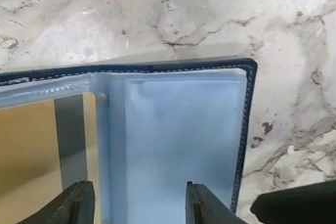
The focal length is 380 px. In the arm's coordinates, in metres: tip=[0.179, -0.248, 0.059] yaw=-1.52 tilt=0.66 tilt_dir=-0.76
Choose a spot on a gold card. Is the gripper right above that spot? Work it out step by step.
Gold card: at (12, 163)
Spot straight below the gripper: (103, 155)
Offset right in the image: about -0.041 m
Offset up in the image: about 0.008 m, after correcting for the viewing angle (in raw pixels, the point is below the landing spot)
Image right, in the arm's axes = (cos(yaw), sin(yaw)) = (cos(-1.52), sin(-1.52)) = (0.051, -0.999)
Image up, in the arm's axes = (-sin(yaw), cos(yaw)) = (0.999, 0.051)
Move = offset right * image right + offset up * image up = -0.041 * (0.051, -0.999) + 0.008 * (0.999, 0.051) = (0.006, 0.041) m
Target = tip + move = (0.179, -0.248) + (0.006, 0.041) = (0.185, -0.207) m
Distance to move = sqrt(0.006^2 + 0.041^2) = 0.041 m
Lined up (within 0.02 m)? 0.041 >= 0.02, so no
